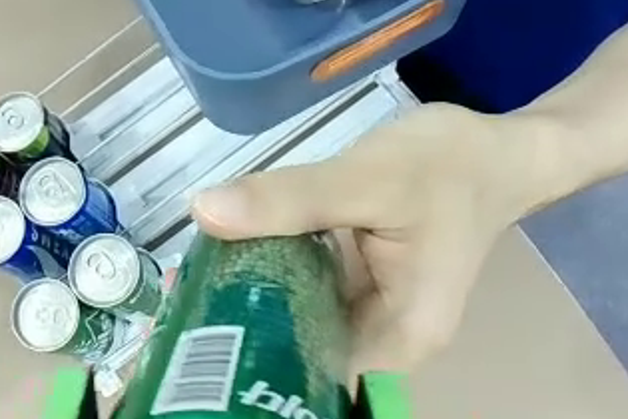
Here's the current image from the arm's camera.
> Teleop here, how wide is the blue-and-white can at (x=64, y=202) so I can set the jaws? Reply in plain English.
Roughly 4.8 centimetres.
